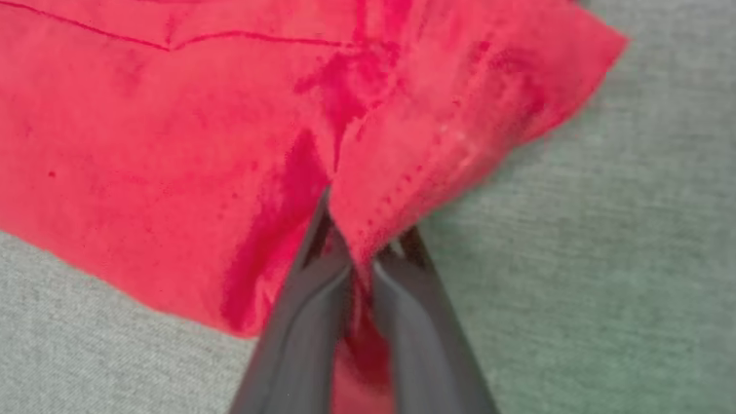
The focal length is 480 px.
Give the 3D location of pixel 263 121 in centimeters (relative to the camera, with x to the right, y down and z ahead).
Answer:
(-2.6, -2.1, 11.6)

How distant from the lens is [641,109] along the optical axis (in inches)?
3.77

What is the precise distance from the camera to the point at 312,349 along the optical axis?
6.8cm

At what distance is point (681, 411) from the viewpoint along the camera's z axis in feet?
0.32

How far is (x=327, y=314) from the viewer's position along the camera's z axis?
2.85 inches

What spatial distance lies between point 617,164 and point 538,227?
0.02 m

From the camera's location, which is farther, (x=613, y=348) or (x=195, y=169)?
(x=195, y=169)

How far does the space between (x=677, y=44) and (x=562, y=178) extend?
3.5cm

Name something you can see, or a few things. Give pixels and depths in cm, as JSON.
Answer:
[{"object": "garment", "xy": [123, 114], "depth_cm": 12.8}]

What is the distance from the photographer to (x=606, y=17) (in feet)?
0.32

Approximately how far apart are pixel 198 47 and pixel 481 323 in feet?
0.32

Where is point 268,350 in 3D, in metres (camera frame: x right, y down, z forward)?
(-0.014, 0.020, 0.067)

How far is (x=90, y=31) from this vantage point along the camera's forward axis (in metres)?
0.13

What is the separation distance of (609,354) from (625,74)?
57mm

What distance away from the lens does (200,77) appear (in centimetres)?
11.7

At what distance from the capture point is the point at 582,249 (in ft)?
0.33

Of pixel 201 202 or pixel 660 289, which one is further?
pixel 201 202

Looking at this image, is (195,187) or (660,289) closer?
(660,289)
